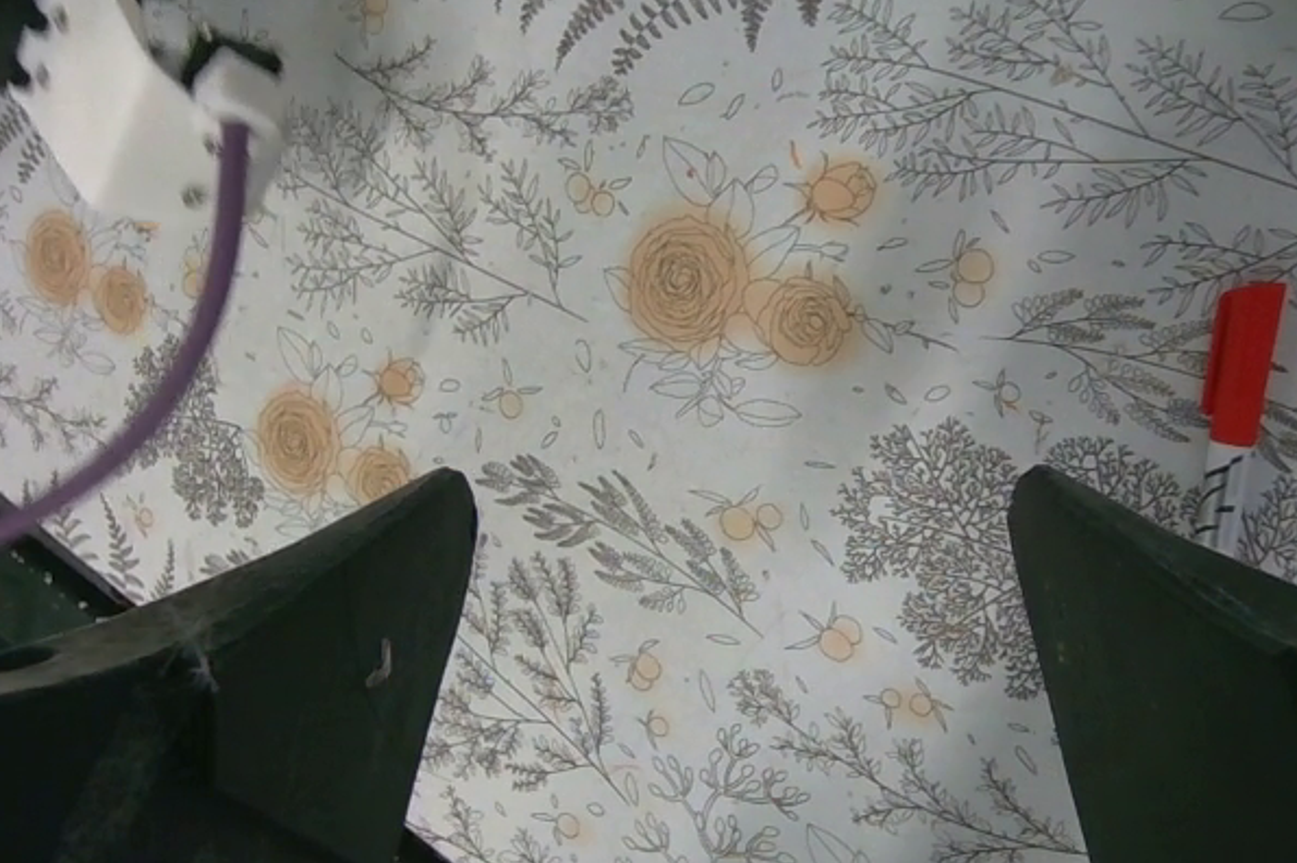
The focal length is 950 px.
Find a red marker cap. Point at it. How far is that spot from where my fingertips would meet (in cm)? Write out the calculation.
Where the fingertips would meet: pixel (740, 489), depth ≈ 14.9 cm
Red marker cap: pixel (1247, 319), depth ≈ 23.4 cm
Forward = object depth - fingertip depth = 23.4 - 14.9 = 8.5 cm
Right of the fingertips ≈ 12.6 cm
Down from the fingertips ≈ -3.2 cm
Total distance = sqrt(forward^2 + right^2 + down^2) = sqrt(8.5^2 + 12.6^2 + (-3.2)^2) = 15.5 cm
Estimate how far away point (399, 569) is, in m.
0.118
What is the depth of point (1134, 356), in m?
0.253
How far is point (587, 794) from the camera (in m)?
0.324
